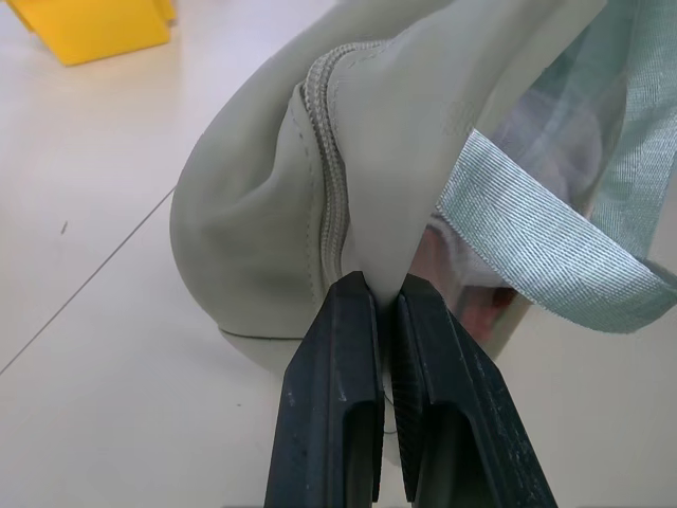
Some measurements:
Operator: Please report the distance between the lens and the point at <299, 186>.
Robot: Estimated at 9.2 cm.
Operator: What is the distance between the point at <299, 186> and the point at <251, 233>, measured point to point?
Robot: Straight line: 2.0 cm.
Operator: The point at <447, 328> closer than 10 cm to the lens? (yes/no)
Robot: Yes.
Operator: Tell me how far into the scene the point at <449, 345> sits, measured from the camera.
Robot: Its depth is about 6.8 cm.
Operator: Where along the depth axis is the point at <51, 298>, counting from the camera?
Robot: It's 25.2 cm away.
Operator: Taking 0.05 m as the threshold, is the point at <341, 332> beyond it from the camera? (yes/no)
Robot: Yes.
